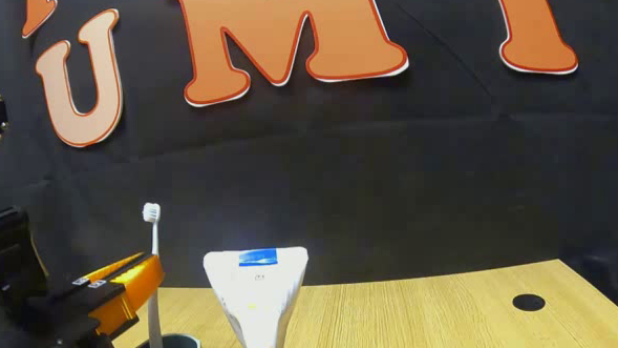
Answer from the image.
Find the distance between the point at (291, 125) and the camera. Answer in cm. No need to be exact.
It's about 51 cm away.
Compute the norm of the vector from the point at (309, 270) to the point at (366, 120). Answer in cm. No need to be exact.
Around 31 cm, point to point.
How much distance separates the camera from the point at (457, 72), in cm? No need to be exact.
I'd say 44 cm.
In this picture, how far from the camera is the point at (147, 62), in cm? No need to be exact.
The point at (147, 62) sits about 53 cm away.
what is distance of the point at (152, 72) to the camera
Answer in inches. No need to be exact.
Its depth is about 21 in.
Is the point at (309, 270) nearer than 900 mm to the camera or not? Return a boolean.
true
